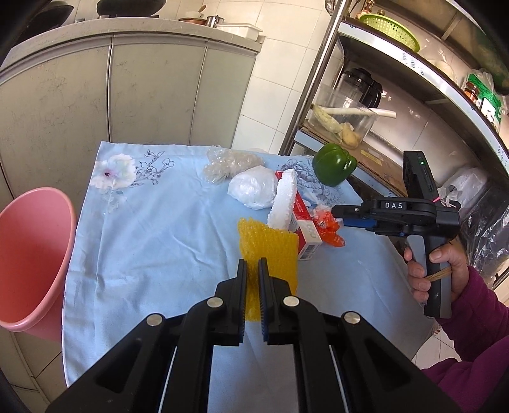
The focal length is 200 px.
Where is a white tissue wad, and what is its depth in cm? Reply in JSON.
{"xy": [253, 187], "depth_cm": 24.4}
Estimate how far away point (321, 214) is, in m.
0.266
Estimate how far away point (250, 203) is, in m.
0.264
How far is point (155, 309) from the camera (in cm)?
14.9
